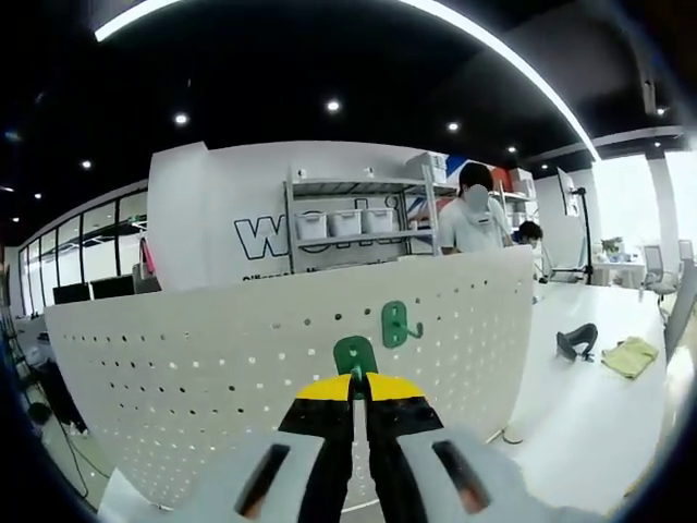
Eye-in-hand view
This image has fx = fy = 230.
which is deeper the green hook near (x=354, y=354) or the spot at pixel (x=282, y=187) The spot at pixel (x=282, y=187).
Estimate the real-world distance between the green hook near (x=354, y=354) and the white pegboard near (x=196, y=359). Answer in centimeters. 13.3 centimeters.
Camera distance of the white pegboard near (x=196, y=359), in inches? 5.8 inches.
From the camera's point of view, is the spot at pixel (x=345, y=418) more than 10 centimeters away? No.
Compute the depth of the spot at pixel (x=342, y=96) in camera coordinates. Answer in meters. 1.972 meters.
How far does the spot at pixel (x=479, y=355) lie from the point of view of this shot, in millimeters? 248 millimeters.
